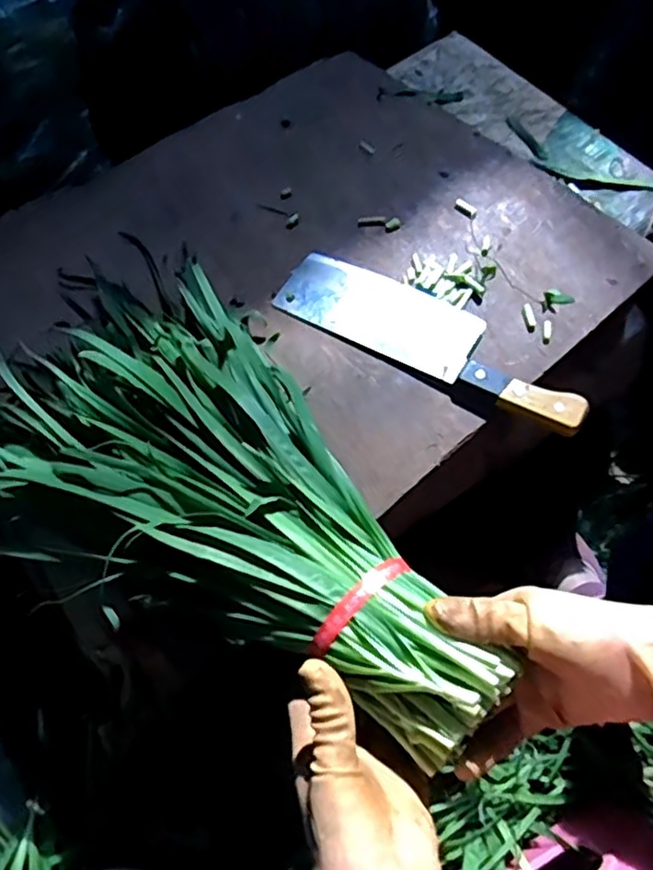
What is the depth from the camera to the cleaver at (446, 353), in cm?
54.5
